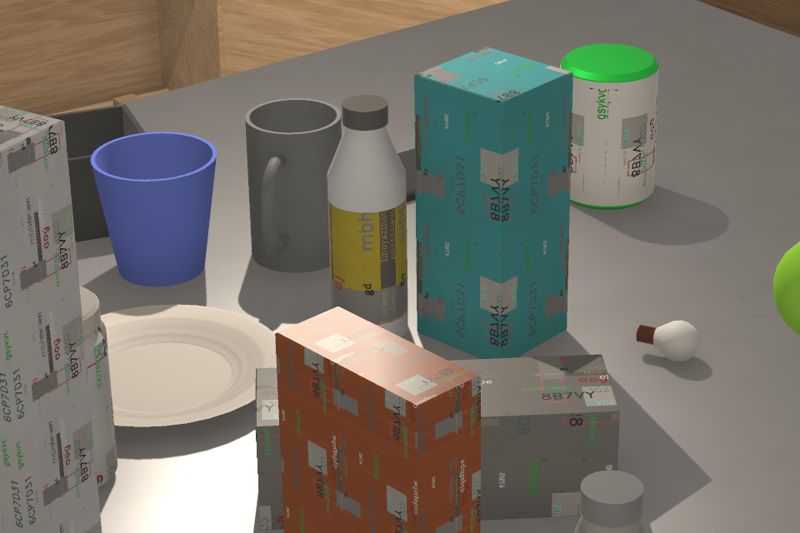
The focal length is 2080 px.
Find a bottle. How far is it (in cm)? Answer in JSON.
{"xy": [368, 218], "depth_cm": 135.3}
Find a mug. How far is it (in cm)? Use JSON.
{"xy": [291, 181], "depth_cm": 146.2}
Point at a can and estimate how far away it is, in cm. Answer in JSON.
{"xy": [612, 125], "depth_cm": 154.8}
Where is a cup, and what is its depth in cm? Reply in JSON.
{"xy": [157, 209], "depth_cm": 144.0}
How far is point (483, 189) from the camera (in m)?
1.319
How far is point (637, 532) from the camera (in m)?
0.988
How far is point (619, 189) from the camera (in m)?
1.572
